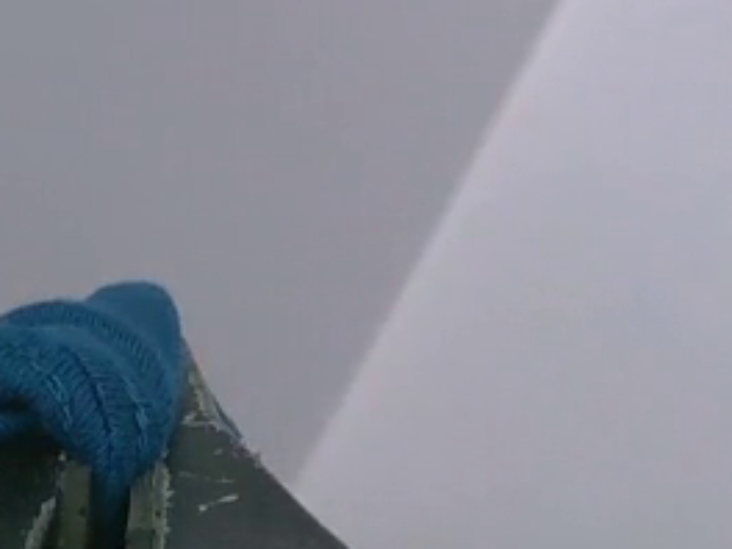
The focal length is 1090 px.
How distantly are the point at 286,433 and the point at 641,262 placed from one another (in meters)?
0.296

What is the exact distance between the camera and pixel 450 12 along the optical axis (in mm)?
709

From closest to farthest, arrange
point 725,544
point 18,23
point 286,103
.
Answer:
point 18,23 → point 286,103 → point 725,544

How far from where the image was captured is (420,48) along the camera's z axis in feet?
2.326

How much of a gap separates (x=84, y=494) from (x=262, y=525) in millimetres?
16

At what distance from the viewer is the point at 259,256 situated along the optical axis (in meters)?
0.713

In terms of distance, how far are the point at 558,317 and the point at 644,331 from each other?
61 millimetres

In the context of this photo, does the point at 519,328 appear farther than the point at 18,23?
Yes

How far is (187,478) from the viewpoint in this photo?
9.2cm

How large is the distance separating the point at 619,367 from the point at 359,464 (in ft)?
0.773

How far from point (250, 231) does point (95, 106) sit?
0.169m

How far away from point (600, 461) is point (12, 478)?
71.4cm

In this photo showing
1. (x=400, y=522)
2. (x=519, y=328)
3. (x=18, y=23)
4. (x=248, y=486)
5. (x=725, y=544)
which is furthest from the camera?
(x=400, y=522)

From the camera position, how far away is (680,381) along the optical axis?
738 millimetres

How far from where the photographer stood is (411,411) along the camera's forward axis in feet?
2.832

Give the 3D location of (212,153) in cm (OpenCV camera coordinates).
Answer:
(-9.1, -7.1, 63.1)

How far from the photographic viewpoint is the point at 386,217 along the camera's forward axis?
0.789 metres

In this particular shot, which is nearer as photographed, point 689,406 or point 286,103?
point 286,103

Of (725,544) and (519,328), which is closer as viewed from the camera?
(725,544)

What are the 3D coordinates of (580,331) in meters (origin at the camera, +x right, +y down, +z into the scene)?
(0.143, 0.038, 0.778)

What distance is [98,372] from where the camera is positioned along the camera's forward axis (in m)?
0.117

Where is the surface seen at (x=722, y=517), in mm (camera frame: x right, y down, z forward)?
(216, 149, 721)

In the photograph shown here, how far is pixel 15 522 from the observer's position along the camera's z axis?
0.260 feet
